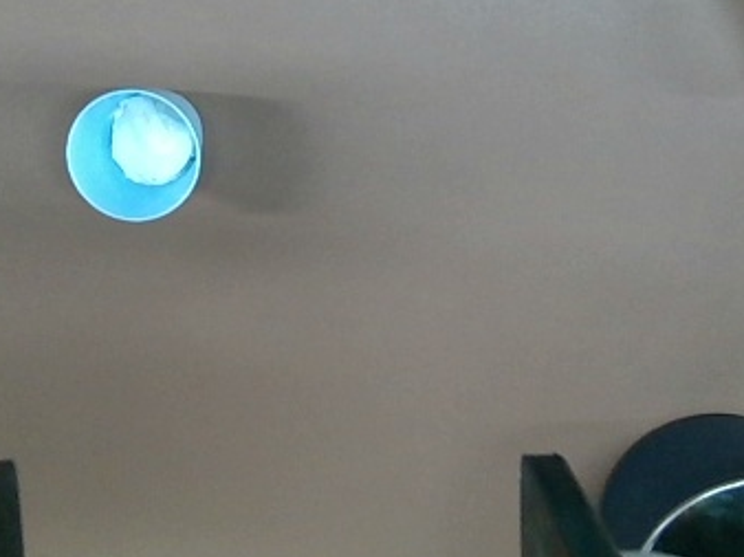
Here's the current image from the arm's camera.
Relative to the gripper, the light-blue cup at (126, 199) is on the left.
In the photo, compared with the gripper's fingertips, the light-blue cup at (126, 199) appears higher.
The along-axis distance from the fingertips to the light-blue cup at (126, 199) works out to 38.1 cm.
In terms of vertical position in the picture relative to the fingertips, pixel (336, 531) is further down.
